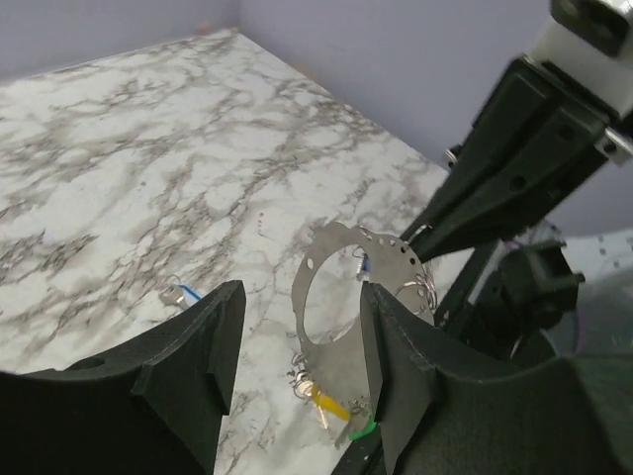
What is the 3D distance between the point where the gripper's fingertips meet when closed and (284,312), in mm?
333

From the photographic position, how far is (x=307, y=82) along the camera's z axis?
2.700ft

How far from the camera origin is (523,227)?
249 mm

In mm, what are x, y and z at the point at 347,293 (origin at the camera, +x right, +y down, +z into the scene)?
(37, 68, 516)

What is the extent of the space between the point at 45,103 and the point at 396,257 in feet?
2.02

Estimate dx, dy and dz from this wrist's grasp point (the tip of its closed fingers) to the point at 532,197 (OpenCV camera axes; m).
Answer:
(0.128, -0.044, 0.071)

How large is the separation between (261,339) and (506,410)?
41.9cm

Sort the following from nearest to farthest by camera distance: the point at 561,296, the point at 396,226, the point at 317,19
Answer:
1. the point at 561,296
2. the point at 396,226
3. the point at 317,19

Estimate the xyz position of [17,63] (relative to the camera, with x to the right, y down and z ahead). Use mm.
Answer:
(-470, -277, 596)

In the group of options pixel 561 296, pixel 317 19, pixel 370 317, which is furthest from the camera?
pixel 317 19

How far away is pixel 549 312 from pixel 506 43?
0.45 meters

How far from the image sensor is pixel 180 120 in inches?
25.16

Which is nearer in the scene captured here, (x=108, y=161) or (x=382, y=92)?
(x=108, y=161)

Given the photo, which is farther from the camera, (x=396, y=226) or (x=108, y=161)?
(x=396, y=226)

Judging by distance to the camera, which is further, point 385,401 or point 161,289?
point 161,289

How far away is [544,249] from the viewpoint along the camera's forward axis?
1.469 feet

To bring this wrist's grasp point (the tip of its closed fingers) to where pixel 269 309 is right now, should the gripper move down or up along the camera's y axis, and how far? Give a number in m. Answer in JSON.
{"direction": "down", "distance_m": 0.062}

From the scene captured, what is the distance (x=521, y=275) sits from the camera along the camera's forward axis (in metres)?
0.45

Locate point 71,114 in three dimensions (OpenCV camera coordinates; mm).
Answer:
(-376, -194, 581)

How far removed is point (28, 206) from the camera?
46.6 centimetres

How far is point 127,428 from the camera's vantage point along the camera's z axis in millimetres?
62

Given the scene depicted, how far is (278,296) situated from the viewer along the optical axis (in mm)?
485

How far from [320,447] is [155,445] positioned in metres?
0.36

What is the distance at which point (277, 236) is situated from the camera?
544mm

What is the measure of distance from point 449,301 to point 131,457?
54.0cm

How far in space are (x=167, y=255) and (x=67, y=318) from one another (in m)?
0.12

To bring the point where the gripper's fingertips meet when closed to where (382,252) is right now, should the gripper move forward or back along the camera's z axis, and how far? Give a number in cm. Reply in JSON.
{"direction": "forward", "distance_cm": 9.1}
